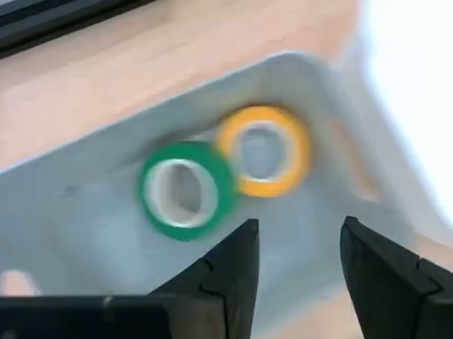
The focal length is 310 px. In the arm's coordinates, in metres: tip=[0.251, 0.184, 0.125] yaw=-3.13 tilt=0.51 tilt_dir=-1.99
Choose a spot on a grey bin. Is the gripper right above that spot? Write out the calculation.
Grey bin: at (75, 220)
Spot straight below the gripper: (245, 219)
Offset right in the image ≈ -0.114 m
Offset up in the image ≈ -0.001 m
Image right, in the arm's axes = (cos(yaw), sin(yaw)) = (cos(-3.13), sin(-3.13)) = (-1.000, -0.012)
Image up, in the arm's axes = (-sin(yaw), cos(yaw)) = (0.012, -1.000)
Move = offset right · image right + offset up · image up = -0.114 · (-1.000, -0.012) + (-0.001) · (0.012, -1.000) = (0.114, 0.002) m
Target = tip + move = (0.251, 0.184) + (0.114, 0.002) = (0.365, 0.186) m
Length of the move = √(0.114² + 0.002²) = 0.114 m
Lined up (within 0.02 m)? 0.114 ≥ 0.02, so no
